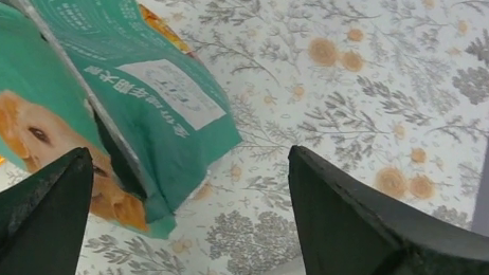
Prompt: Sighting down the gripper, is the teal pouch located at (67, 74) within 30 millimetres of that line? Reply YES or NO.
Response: NO

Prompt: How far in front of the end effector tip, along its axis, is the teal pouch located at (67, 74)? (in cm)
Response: That'd be 5.0 centimetres.

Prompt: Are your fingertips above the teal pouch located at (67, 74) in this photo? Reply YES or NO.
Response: NO.

